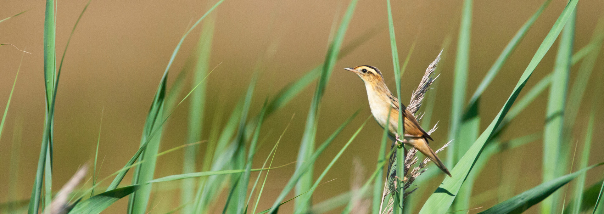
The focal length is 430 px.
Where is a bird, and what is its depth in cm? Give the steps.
Pixel: (391, 109)
Edges: (356, 66), (449, 175)
Span in the image = sqrt((449 - 356)^2 + (175 - 66)^2) = 143 px
Physical span ≈ 11.8 cm
Depth = focal length * physical span / span in the image = 430 * 11.8 / 143 = 35.5 cm
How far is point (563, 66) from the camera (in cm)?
30.9
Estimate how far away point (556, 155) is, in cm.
30.2
